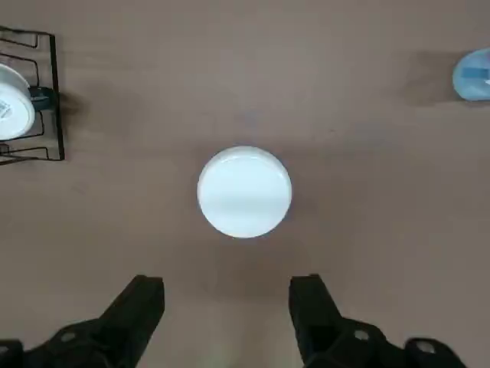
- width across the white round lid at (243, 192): 176mm
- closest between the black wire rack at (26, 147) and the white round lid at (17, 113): The white round lid
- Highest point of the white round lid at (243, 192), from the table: 28mm
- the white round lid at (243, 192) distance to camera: 550mm
